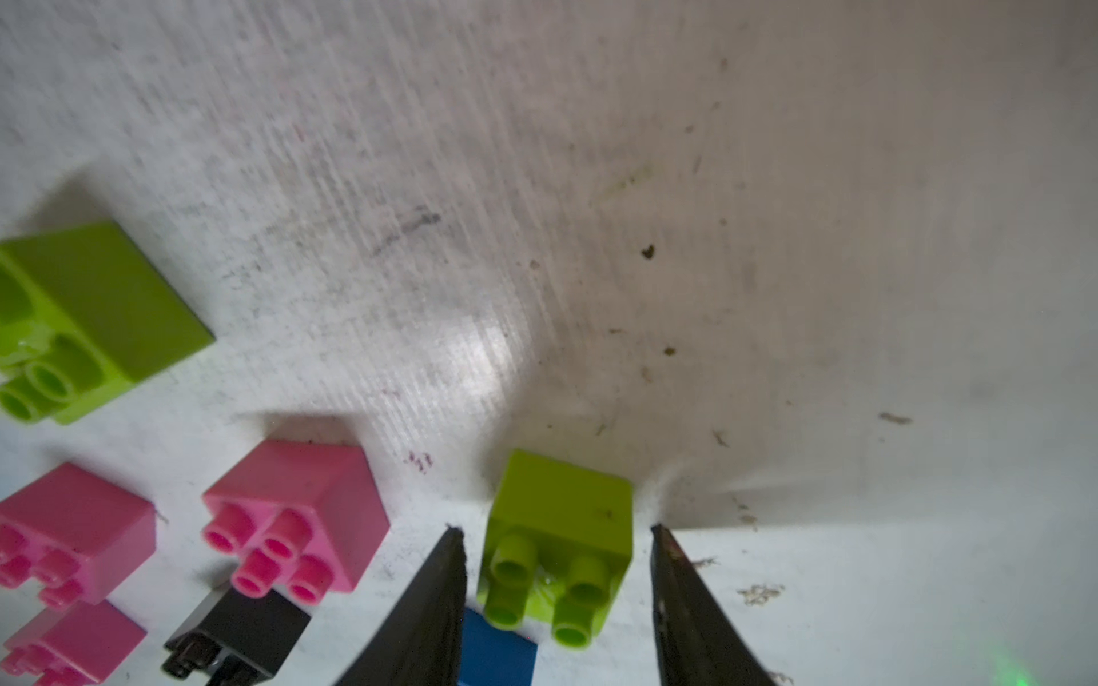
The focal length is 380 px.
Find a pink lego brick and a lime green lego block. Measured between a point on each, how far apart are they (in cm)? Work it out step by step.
Pink lego brick: at (295, 506), depth ≈ 9.2 cm
Lime green lego block: at (558, 539), depth ≈ 8.1 cm
Difference across the image ≈ 6.3 cm
Depth difference = 9.2 - 8.1 = 1.1 cm
Straight-line distance = √(difference across the image² + depth difference²) = √(6.3² + 1.1²) = 6.4 cm
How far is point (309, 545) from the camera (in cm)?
9.7
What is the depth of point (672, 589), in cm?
7.4
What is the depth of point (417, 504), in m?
0.111
